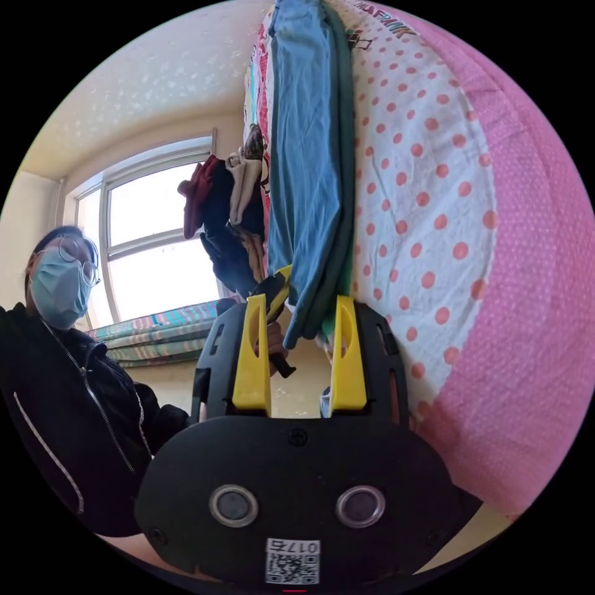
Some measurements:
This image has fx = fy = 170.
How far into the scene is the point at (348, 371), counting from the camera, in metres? Its depth is about 0.070 m.
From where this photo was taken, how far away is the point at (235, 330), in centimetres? That's 8.8 cm.
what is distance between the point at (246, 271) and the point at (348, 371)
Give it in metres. It's about 0.599 m.
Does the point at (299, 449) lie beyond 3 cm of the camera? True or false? True
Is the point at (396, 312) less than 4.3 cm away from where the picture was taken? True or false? False
